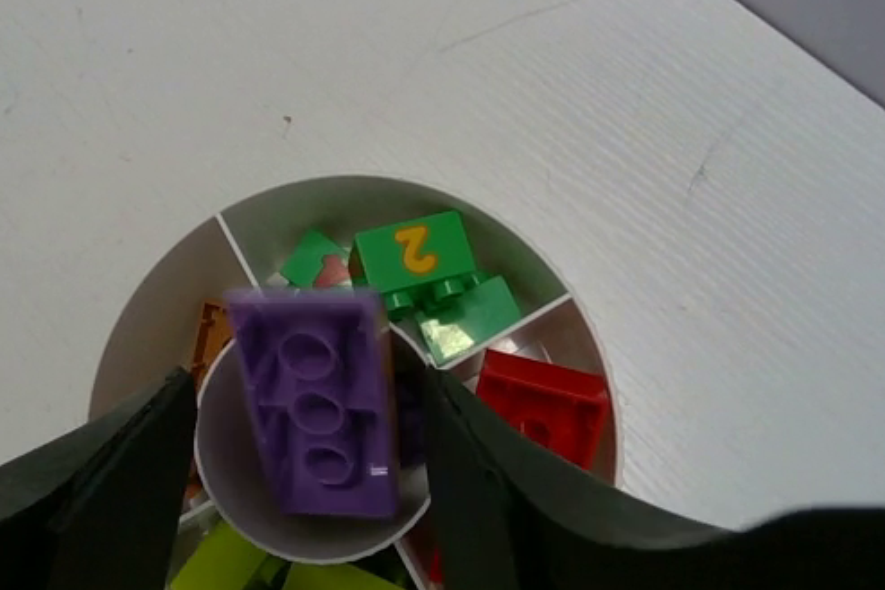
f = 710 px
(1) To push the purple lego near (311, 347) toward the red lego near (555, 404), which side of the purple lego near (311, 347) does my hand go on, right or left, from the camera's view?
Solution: left
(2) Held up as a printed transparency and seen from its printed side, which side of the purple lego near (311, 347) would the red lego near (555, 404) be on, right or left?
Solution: right
